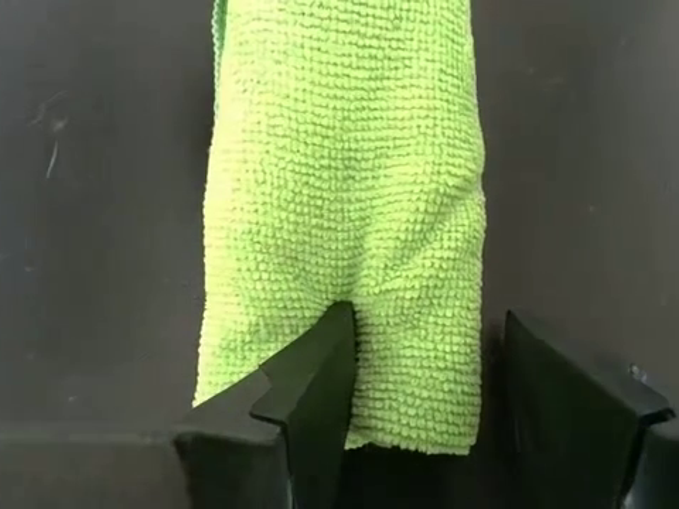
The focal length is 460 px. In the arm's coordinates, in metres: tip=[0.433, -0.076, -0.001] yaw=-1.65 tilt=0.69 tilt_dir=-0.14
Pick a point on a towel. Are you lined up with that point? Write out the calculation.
Towel: at (344, 212)
Where the gripper would land if it went straight down: (432, 338)
Offset right in the picture ≈ -0.021 m
Offset up in the picture ≈ 0.024 m
Picture right, in the arm's axes = (cos(yaw), sin(yaw)) = (cos(-1.65), sin(-1.65)) = (-0.079, -0.997)
Picture up, in the arm's axes = (-sin(yaw), cos(yaw)) = (0.997, -0.079)
Move = offset right × picture right + offset up × picture up = -0.021 × (-0.079, -0.997) + 0.024 × (0.997, -0.079) = (0.026, 0.019) m
Target = tip + move = (0.433, -0.076) + (0.026, 0.019) = (0.459, -0.057) m
Distance to move = √(0.026² + 0.019²) = 0.032 m
Lined up (within 0.02 m)? 0.032 ≥ 0.02, so no
